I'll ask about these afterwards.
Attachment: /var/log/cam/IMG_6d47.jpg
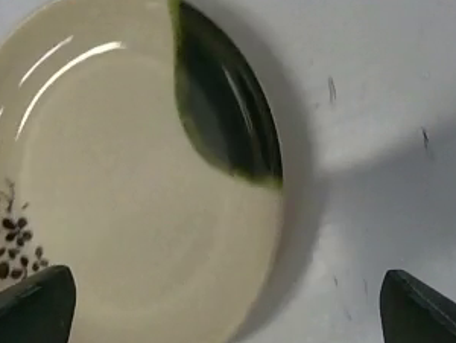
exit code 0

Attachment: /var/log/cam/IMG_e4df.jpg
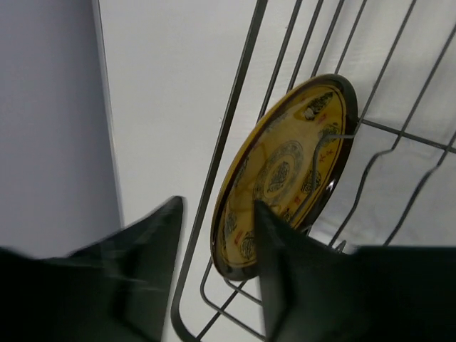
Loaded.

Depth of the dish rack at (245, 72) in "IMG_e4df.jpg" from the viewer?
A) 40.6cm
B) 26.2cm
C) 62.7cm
B) 26.2cm

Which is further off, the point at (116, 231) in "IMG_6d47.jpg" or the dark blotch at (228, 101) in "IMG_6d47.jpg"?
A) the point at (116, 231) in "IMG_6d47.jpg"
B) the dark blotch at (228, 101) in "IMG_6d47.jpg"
A) the point at (116, 231) in "IMG_6d47.jpg"

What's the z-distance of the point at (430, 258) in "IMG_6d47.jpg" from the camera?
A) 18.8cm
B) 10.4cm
A) 18.8cm

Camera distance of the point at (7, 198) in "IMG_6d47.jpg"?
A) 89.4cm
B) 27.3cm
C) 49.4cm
B) 27.3cm

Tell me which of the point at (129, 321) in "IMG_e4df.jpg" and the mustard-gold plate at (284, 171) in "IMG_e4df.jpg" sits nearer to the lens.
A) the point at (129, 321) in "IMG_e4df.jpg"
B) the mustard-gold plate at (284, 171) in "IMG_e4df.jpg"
A) the point at (129, 321) in "IMG_e4df.jpg"

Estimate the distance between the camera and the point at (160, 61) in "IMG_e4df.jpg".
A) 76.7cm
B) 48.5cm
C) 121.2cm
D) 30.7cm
D) 30.7cm

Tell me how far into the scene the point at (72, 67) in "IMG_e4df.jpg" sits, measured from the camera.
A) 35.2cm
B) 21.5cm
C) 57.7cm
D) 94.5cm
A) 35.2cm

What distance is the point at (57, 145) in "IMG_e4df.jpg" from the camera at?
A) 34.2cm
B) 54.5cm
A) 34.2cm

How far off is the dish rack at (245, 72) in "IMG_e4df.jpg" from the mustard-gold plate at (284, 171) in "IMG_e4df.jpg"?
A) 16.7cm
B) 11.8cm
B) 11.8cm

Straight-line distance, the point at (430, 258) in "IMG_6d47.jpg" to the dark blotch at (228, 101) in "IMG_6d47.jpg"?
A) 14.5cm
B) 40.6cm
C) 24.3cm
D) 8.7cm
D) 8.7cm

